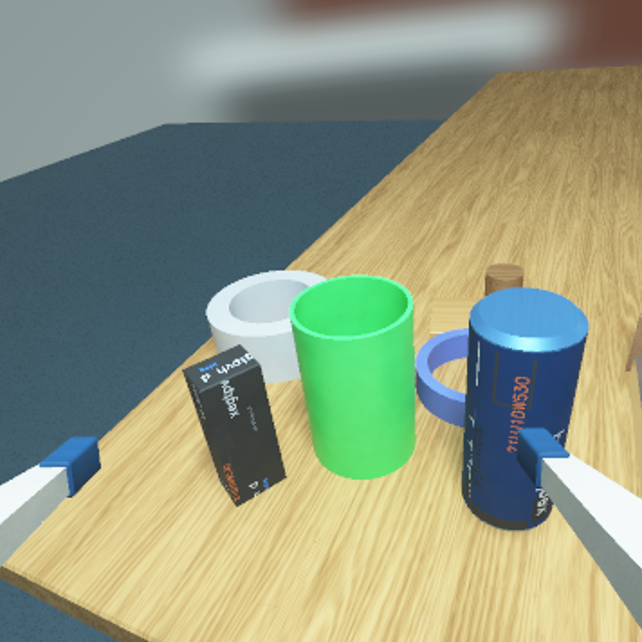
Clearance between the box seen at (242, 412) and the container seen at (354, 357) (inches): 1.0 inches
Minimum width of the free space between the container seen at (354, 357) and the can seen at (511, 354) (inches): 1.5 inches
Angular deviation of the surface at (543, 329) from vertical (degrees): 89 deg
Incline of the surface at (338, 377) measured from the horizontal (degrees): 90 deg
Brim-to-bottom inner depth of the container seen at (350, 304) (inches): 4.3 inches
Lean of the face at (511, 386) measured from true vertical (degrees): 0 deg
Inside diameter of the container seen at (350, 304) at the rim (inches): 2.7 inches
